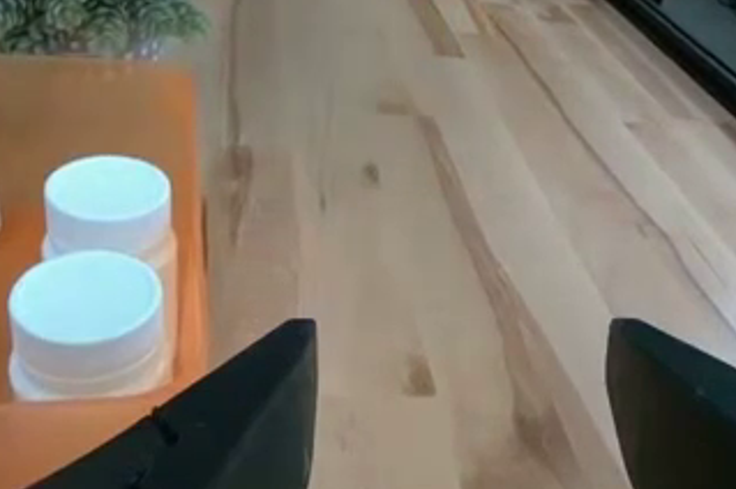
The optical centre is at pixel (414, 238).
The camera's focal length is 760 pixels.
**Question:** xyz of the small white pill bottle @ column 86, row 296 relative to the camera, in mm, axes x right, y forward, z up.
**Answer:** (-79, 185, -16)

